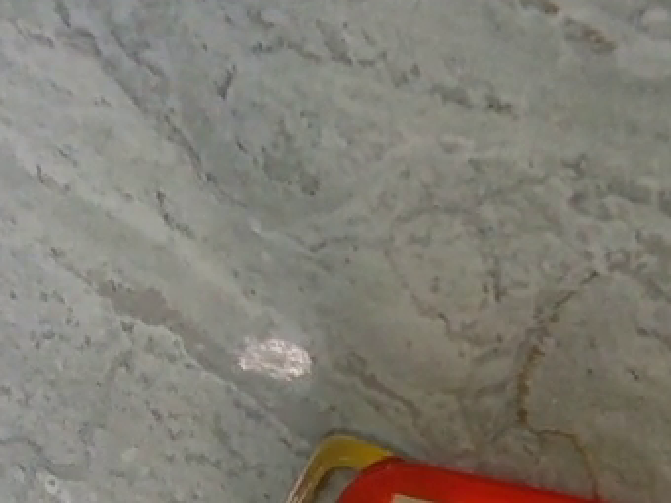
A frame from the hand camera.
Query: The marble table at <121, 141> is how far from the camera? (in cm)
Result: about 10.0 centimetres
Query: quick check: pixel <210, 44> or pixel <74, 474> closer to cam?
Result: pixel <210, 44>
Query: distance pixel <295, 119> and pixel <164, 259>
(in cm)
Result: about 2.6 centimetres
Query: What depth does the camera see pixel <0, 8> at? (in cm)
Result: about 10.2 centimetres
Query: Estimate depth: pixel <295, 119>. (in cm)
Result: about 9.2 centimetres
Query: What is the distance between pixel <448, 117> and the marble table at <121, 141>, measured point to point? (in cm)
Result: about 4.2 centimetres
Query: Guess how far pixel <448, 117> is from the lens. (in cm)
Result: about 8.6 centimetres
